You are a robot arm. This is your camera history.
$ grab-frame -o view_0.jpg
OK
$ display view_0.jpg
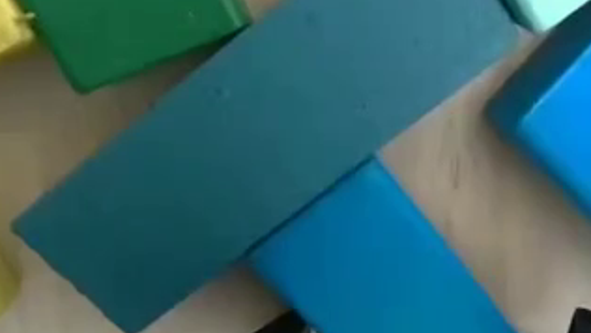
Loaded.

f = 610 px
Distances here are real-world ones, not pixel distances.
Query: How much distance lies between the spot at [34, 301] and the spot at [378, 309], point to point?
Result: Approximately 5.8 centimeters.
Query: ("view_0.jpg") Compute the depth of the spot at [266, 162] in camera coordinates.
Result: Approximately 8.6 centimeters.
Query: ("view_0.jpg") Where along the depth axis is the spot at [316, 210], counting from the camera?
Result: Approximately 8.9 centimeters.
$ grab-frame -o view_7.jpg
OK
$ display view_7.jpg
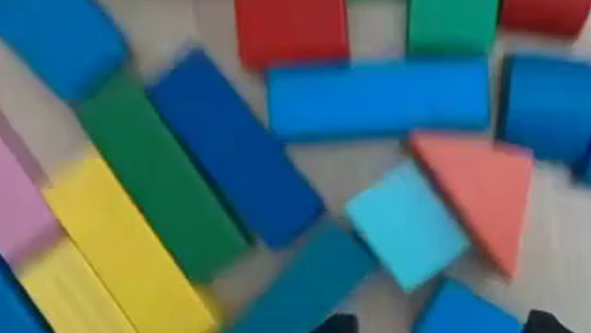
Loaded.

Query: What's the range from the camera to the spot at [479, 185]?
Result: Approximately 18.7 centimeters.
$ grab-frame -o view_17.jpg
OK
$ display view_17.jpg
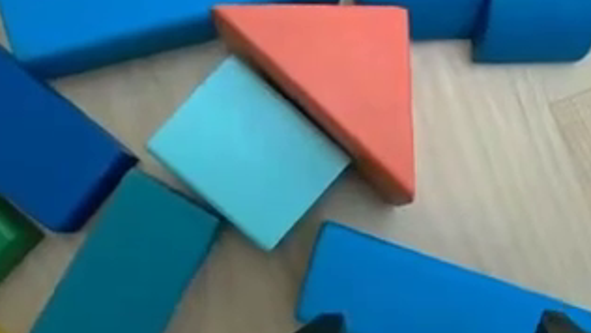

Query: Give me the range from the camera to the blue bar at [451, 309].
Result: Approximately 13.9 centimeters.
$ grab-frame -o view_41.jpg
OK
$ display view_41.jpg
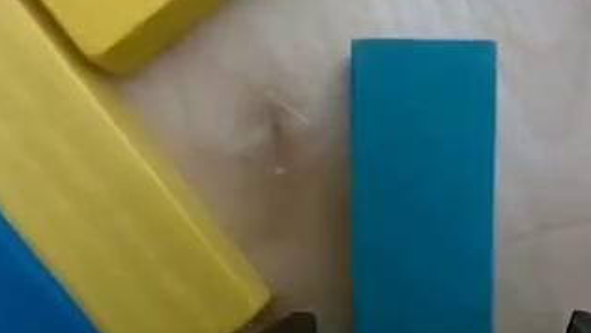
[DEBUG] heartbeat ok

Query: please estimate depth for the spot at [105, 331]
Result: Approximately 10.5 centimeters.
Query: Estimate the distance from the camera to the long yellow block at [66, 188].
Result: Approximately 10.4 centimeters.
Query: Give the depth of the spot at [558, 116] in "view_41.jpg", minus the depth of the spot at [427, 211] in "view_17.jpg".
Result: -4.7 centimeters.
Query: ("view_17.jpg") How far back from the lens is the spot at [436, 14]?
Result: Approximately 15.0 centimeters.
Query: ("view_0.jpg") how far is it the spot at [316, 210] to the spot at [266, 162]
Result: Approximately 1.0 centimeters.
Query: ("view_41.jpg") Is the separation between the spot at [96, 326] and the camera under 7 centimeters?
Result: No.
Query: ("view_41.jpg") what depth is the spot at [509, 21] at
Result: Approximately 11.1 centimeters.
